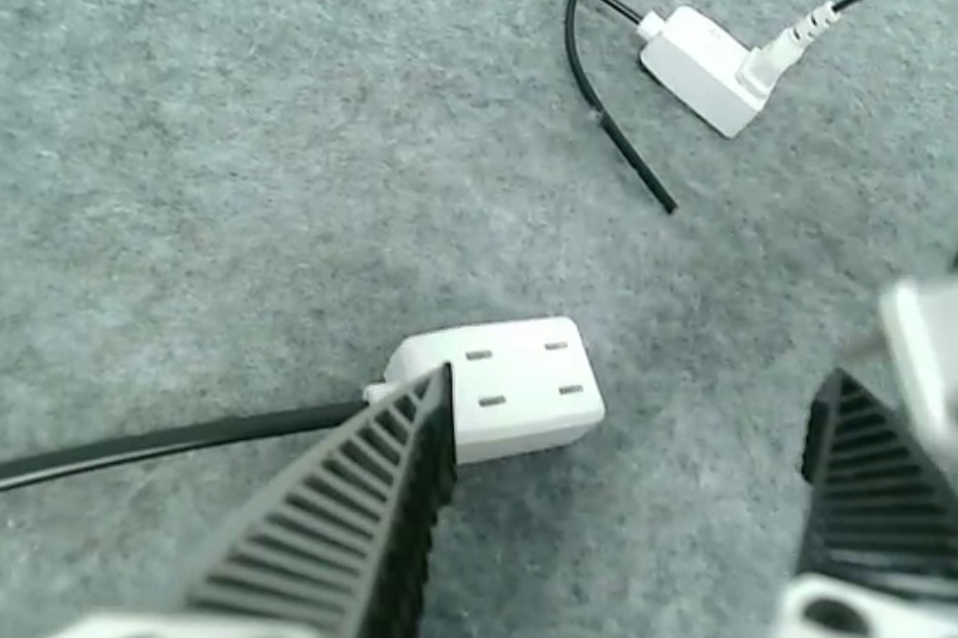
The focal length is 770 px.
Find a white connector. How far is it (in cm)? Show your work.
Position in the image: (527, 396)
Edge pixels: (470, 328), (495, 456)
Apparent span = √((495 − 470)² + (456 − 328)²) = 130 px
Physical span ≈ 3.1 cm
Distance = focal length × physical span ÷ apparent span = 770 × 3.1 ÷ 130 = 18.4 cm
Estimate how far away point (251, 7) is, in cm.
24.4
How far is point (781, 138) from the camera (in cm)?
31.4
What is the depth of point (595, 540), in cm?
19.3
